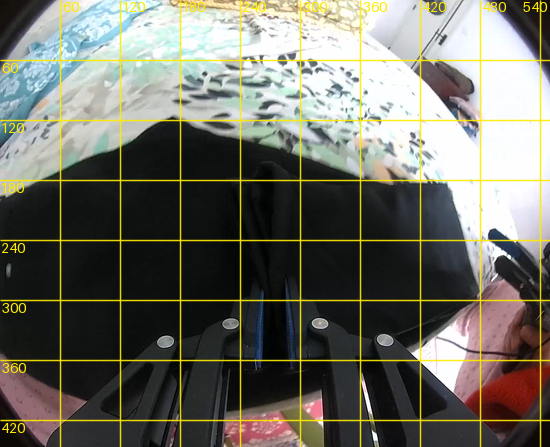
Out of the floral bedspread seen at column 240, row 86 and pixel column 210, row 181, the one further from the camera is the floral bedspread seen at column 240, row 86.
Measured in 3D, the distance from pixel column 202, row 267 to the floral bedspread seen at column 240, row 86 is 29.3 cm.
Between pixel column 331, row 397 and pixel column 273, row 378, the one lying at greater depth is pixel column 273, row 378.
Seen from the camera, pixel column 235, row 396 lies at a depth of 11.3 cm.
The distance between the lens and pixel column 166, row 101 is 23.6 cm.
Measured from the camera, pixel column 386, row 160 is 27.1 cm away.
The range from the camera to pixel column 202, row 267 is 13.6 cm.
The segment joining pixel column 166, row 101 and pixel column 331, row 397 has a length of 34.1 cm.
